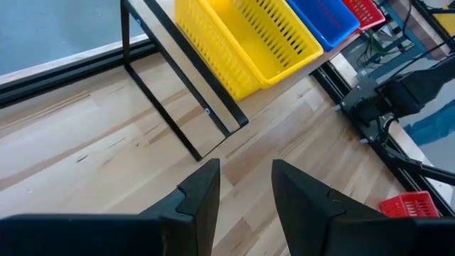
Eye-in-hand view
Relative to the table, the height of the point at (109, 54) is 1.8 centimetres.
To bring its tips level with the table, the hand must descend 26.0 centimetres.
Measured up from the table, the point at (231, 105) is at 18.0 centimetres.
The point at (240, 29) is 15.4 centimetres above the table.
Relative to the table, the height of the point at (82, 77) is 0.0 centimetres.
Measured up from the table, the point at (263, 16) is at 17.8 centimetres.
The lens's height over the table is 35.4 centimetres.
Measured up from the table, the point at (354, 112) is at 2.4 centimetres.
